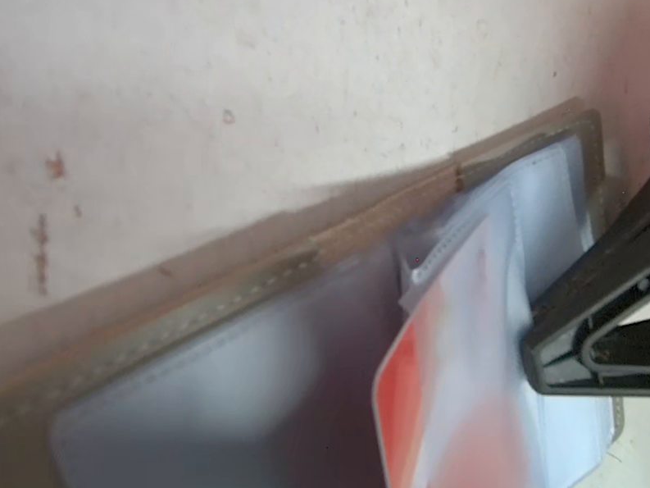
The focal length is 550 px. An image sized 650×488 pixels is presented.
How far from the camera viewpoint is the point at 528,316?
13.3cm

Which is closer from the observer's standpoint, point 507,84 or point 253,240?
point 253,240

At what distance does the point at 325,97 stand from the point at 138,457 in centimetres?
6.3

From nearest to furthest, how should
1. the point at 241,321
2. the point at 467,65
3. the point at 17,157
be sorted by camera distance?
the point at 17,157
the point at 241,321
the point at 467,65

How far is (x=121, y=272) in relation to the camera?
0.276 ft

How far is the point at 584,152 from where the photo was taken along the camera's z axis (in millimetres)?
144

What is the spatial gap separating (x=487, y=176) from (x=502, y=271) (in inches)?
0.83

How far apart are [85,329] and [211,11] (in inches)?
1.86

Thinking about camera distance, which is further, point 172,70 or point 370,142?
point 370,142

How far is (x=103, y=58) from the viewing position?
0.260 feet

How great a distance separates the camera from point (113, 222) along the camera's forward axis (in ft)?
0.271

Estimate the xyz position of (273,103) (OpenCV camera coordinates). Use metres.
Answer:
(-0.008, -0.022, 0.093)

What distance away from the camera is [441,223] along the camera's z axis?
11.5cm

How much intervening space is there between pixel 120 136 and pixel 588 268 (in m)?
0.105

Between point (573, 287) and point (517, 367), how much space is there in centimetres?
2.3

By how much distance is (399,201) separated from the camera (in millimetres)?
111

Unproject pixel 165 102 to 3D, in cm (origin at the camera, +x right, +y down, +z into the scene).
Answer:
(-2.3, -1.9, 8.4)

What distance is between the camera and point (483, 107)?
125mm

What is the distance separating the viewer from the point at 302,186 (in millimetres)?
99

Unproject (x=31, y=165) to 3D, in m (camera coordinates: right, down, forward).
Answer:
(-0.037, -0.010, 0.076)

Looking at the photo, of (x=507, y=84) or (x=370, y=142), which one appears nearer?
(x=370, y=142)

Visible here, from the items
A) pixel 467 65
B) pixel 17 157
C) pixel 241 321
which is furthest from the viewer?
pixel 467 65

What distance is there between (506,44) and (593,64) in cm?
4.2
